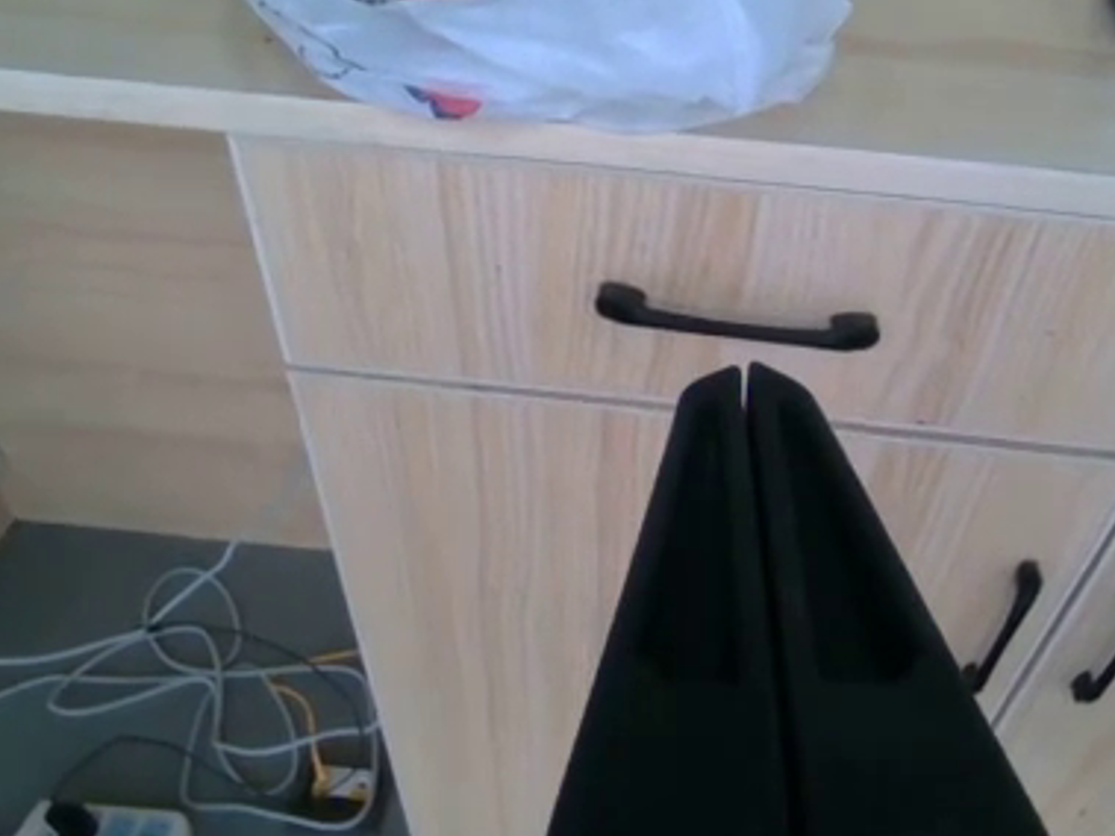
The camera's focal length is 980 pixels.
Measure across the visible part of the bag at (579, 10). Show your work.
Physical size ≈ 22.1 cm
Edge pixels: (257, 10), (848, 10)
Size in pixels = 848 − 257 = 591 px
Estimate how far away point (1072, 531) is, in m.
0.537
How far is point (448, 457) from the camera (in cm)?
52.6
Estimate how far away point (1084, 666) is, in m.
0.623
